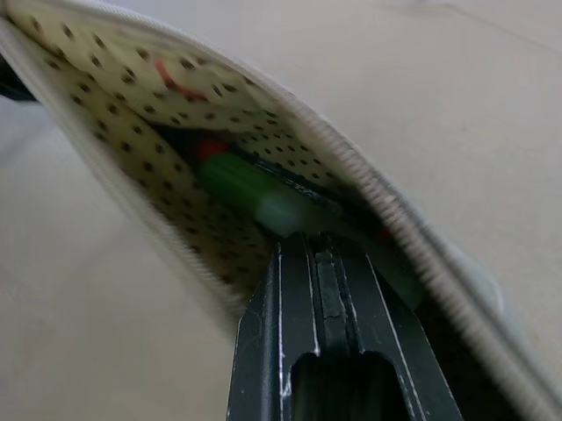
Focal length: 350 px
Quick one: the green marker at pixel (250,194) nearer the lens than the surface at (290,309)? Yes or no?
no
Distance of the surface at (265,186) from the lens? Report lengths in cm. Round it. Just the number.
12
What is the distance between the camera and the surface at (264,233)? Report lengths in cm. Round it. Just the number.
13
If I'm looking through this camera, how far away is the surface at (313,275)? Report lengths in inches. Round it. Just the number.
3
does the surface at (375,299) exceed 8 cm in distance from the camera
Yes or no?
no
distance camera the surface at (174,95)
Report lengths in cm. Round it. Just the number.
12
